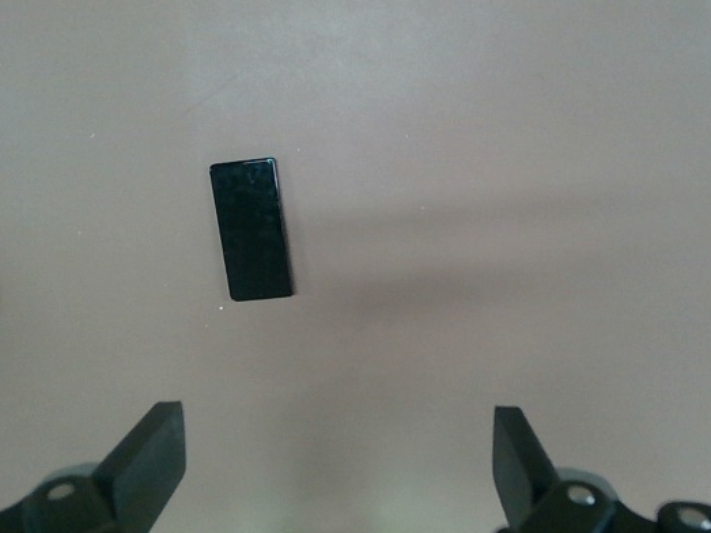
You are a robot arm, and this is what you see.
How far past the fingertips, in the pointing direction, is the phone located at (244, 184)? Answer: 42.0 cm.
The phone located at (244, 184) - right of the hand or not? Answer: No.
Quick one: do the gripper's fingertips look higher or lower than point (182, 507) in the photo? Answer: Higher.
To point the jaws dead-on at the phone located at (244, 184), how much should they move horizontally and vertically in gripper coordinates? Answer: 13.2 cm left; 5.8 cm up.
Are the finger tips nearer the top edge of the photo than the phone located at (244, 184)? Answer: No.
